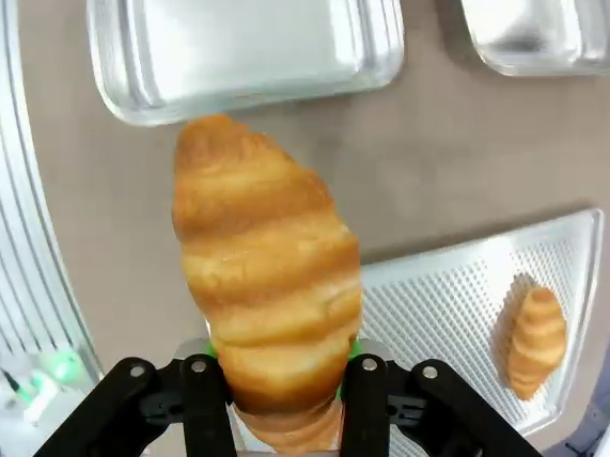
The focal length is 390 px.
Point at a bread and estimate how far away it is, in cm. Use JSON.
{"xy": [269, 254], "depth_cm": 9.4}
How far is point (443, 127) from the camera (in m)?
0.284
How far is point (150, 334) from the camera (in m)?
0.304
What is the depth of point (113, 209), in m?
0.277
